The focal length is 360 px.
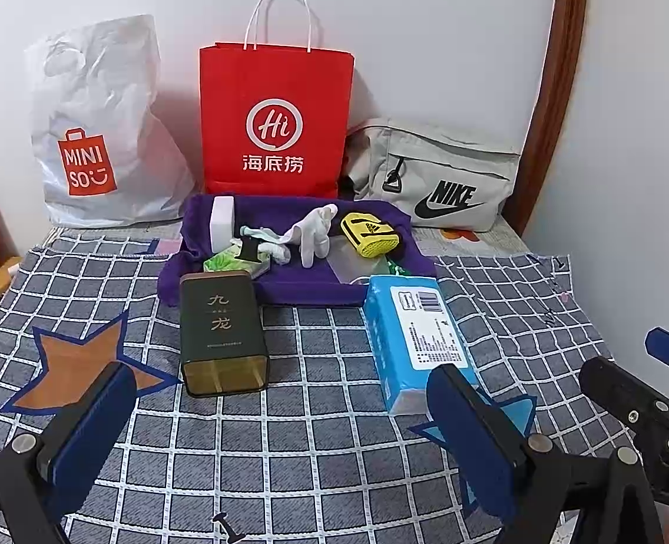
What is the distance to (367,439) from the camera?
0.324 metres

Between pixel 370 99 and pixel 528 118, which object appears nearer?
pixel 370 99

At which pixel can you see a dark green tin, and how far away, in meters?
(223, 333), 0.318 meters

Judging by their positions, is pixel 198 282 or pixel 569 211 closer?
pixel 198 282

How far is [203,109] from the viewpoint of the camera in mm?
483

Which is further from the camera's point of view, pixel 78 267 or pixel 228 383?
pixel 78 267

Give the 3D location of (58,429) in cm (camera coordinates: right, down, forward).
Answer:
(-6.4, 3.9, 6.2)

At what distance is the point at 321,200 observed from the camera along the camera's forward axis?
1.952 ft

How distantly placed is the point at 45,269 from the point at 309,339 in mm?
388

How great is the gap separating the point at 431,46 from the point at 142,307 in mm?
668

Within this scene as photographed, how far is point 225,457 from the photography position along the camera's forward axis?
0.931ft

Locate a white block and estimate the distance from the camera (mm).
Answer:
[223,220], 470 mm

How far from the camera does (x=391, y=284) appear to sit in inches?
16.54

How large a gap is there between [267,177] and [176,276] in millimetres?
246

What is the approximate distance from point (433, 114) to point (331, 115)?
0.276m

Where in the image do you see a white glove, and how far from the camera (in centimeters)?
(314, 231), 47.6 centimeters

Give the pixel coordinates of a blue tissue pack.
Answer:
(417, 345)

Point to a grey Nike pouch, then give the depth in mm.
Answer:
(441,178), 604 mm

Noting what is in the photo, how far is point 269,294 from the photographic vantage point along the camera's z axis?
0.424 metres

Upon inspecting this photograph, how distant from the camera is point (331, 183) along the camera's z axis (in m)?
0.597

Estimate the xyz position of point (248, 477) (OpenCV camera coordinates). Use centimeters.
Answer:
(-7.0, 18.0, 27.5)

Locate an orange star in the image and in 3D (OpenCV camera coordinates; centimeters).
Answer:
(76,368), at (-27.2, 10.7, 30.6)

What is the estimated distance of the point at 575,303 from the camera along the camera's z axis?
1.823ft
